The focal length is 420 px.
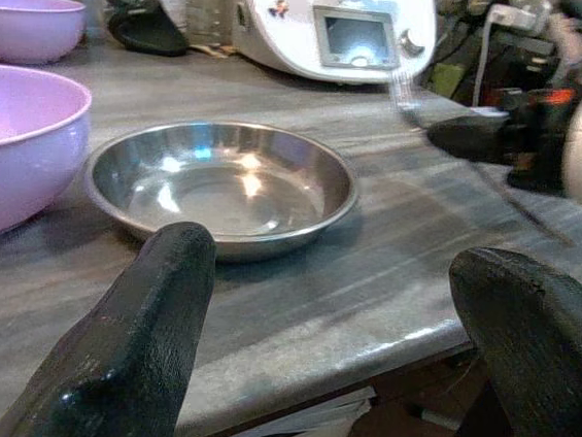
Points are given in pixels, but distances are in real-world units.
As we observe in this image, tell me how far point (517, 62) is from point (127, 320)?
2.694 ft

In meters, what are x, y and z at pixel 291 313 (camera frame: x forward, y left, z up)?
(0.202, 0.000, -0.046)

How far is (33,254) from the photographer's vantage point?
8.62 inches

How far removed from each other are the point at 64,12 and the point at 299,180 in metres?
0.386

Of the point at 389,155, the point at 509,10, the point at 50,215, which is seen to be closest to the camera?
the point at 50,215

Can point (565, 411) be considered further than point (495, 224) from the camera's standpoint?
No

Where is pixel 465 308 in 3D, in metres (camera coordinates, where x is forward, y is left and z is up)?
(0.096, -0.041, -0.021)

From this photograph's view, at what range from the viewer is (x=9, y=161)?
0.181 meters

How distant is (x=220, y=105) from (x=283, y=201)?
0.731 ft

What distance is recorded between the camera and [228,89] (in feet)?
1.709

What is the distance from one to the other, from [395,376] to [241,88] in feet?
1.391

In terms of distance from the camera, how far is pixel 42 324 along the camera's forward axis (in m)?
0.182

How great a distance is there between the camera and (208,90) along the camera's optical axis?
50.7 centimetres

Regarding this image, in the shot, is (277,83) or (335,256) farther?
(277,83)

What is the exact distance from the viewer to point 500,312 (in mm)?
82

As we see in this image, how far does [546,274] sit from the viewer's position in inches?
2.97

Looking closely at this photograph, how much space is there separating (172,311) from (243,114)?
39.0 cm

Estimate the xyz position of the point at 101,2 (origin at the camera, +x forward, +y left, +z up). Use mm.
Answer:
(632, 278, 318)

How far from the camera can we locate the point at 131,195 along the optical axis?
0.251 metres

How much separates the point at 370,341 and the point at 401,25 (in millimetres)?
532

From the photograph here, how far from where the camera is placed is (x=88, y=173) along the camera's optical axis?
231 mm

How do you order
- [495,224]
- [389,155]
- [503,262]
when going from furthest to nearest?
[389,155] > [495,224] > [503,262]

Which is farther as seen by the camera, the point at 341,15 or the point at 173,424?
the point at 341,15
